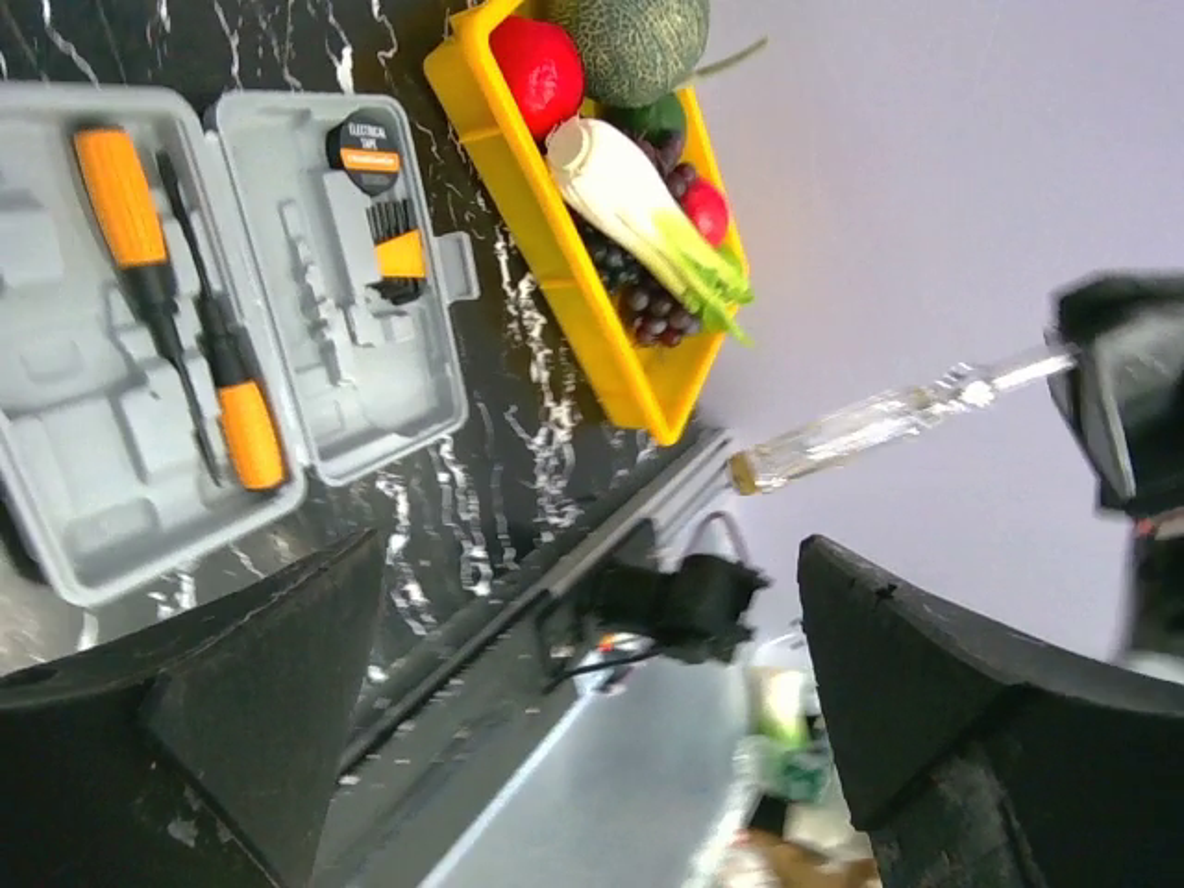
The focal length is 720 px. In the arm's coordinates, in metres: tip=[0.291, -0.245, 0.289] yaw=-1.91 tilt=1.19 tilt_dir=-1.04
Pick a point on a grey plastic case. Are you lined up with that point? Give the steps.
Grey plastic case: pixel (113, 500)
Going straight down, the gripper lands at: (33, 465)
Error right in the image ≈ 0.031 m
Error up in the image ≈ -0.018 m
Image right, in the arm's axes = (cos(yaw), sin(yaw)) = (cos(-1.91), sin(-1.91)) = (-0.333, -0.943)
Image up, in the arm's axes = (-sin(yaw), cos(yaw)) = (0.943, -0.333)
Move = error right * image right + error up * image up = 0.031 * (-0.333, -0.943) + (-0.018) * (0.943, -0.333) = (-0.027, -0.023) m
New position = tip + move = (0.291, -0.245) + (-0.027, -0.023) = (0.264, -0.268) m
Length of the move = sqrt((-0.027)^2 + (-0.023)^2) = 0.035 m
Lined up (within 0.02 m)? 0.035 >= 0.02, so no
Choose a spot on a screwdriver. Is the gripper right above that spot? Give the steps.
Screwdriver: pixel (108, 161)
Going straight down, the gripper lands at: (33, 465)
Error right in the image ≈ 0.027 m
Error up in the image ≈ 0.124 m
Image right, in the arm's axes = (cos(yaw), sin(yaw)) = (cos(-1.91), sin(-1.91)) = (-0.333, -0.943)
Image up, in the arm's axes = (-sin(yaw), cos(yaw)) = (0.943, -0.333)
Move = error right * image right + error up * image up = 0.027 * (-0.333, -0.943) + 0.124 * (0.943, -0.333) = (0.108, -0.067) m
New position = tip + move = (0.291, -0.245) + (0.108, -0.067) = (0.399, -0.312) m
Length of the move = sqrt(0.108^2 + (-0.067)^2) = 0.127 m
Lined up (within 0.02 m)? 0.127 >= 0.02, so no
